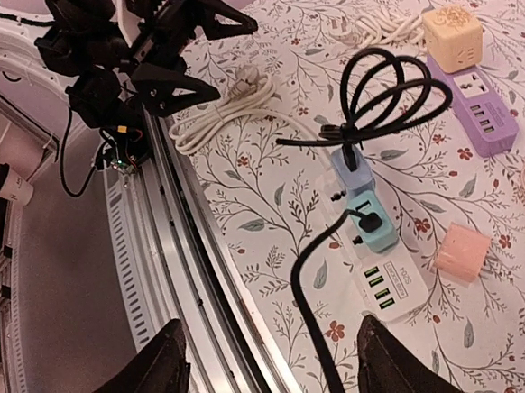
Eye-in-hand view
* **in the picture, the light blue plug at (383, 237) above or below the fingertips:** Above
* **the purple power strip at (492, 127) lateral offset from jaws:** Right by 23.2 cm
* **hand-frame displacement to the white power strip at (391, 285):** Right by 10.3 cm; down by 9.5 cm; forward by 11.0 cm
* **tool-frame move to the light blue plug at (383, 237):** Right by 9.2 cm; down by 5.5 cm; forward by 12.5 cm
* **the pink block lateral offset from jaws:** Right by 16.7 cm
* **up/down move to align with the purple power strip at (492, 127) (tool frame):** Up by 2.4 cm
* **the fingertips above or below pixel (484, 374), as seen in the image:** Above
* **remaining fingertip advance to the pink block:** 11.1 cm
